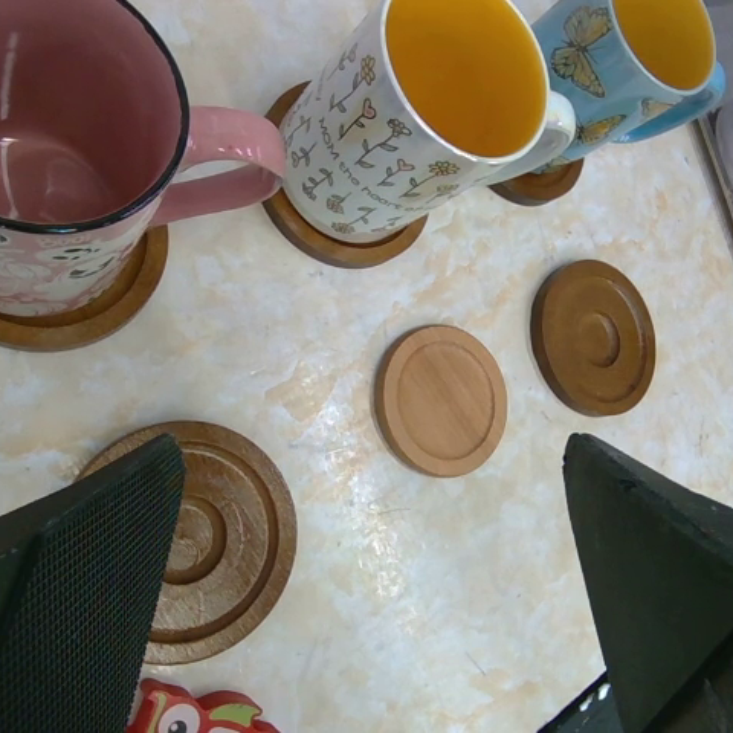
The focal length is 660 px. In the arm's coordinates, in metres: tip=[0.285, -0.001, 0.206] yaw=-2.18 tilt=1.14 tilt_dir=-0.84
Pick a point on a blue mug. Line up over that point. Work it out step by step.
Blue mug: pixel (607, 38)
Where the gripper would land: (196, 482)
Error right in the image ≈ 0.169 m
Error up in the image ≈ 0.221 m
Image right, in the arm's axes = (cos(yaw), sin(yaw)) = (cos(-2.18), sin(-2.18)) = (-0.572, -0.820)
Image up, in the arm's axes = (-sin(yaw), cos(yaw)) = (0.820, -0.572)
Move = error right * image right + error up * image up = 0.169 * (-0.572, -0.820) + 0.221 * (0.820, -0.572) = (0.085, -0.265) m
New position = tip + move = (0.285, -0.001) + (0.085, -0.265) = (0.370, -0.266) m
Distance to move = sqrt(0.085^2 + (-0.265)^2) = 0.278 m
Lined up already (within 0.02 m)? 0.278 >= 0.02, so no
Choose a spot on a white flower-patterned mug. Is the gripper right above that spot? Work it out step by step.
White flower-patterned mug: pixel (373, 159)
Where the gripper would land: (196, 482)
Error right in the image ≈ 0.048 m
Error up in the image ≈ 0.134 m
Image right, in the arm's axes = (cos(yaw), sin(yaw)) = (cos(-2.18), sin(-2.18)) = (-0.572, -0.820)
Image up, in the arm's axes = (-sin(yaw), cos(yaw)) = (0.820, -0.572)
Move = error right * image right + error up * image up = 0.048 * (-0.572, -0.820) + 0.134 * (0.820, -0.572) = (0.082, -0.116) m
New position = tip + move = (0.285, -0.001) + (0.082, -0.116) = (0.367, -0.117) m
Distance to move = sqrt(0.082^2 + (-0.116)^2) = 0.142 m
Lined up (within 0.02 m)? 0.142 >= 0.02, so no
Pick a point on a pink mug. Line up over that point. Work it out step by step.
Pink mug: pixel (31, 121)
Where the gripper would land: (196, 482)
Error right in the image ≈ -0.086 m
Error up in the image ≈ 0.145 m
Image right, in the arm's axes = (cos(yaw), sin(yaw)) = (cos(-2.18), sin(-2.18)) = (-0.572, -0.820)
Image up, in the arm's axes = (-sin(yaw), cos(yaw)) = (0.820, -0.572)
Move = error right * image right + error up * image up = -0.086 * (-0.572, -0.820) + 0.145 * (0.820, -0.572) = (0.168, -0.012) m
New position = tip + move = (0.285, -0.001) + (0.168, -0.012) = (0.453, -0.013) m
Distance to move = sqrt(0.168^2 + (-0.012)^2) = 0.168 m
Lined up already (within 0.02 m)? 0.168 >= 0.02, so no
